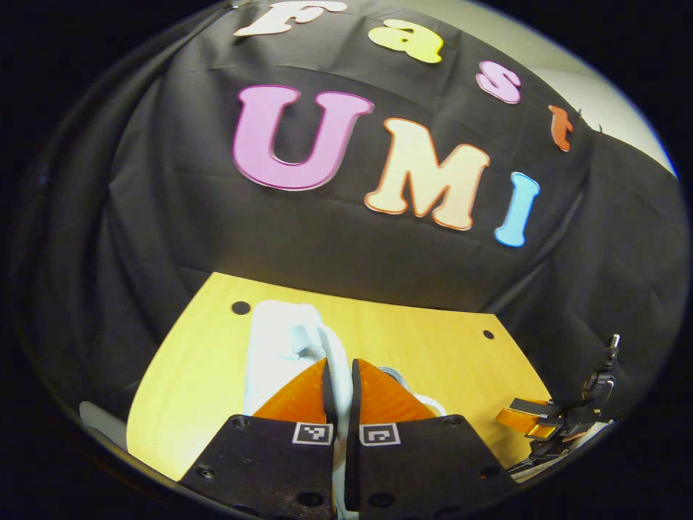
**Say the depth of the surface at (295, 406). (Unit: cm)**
Roughly 8.0 cm.

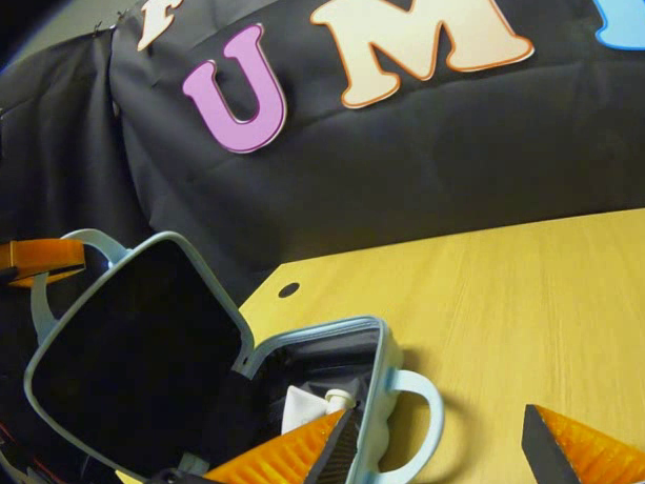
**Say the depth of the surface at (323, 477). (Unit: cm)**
Roughly 8.9 cm.

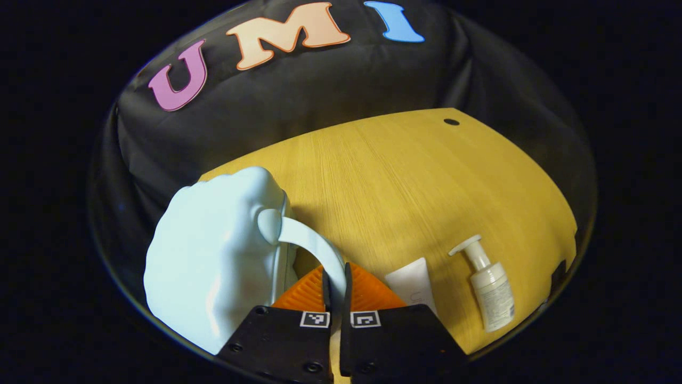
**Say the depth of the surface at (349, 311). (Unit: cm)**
Roughly 7.3 cm.

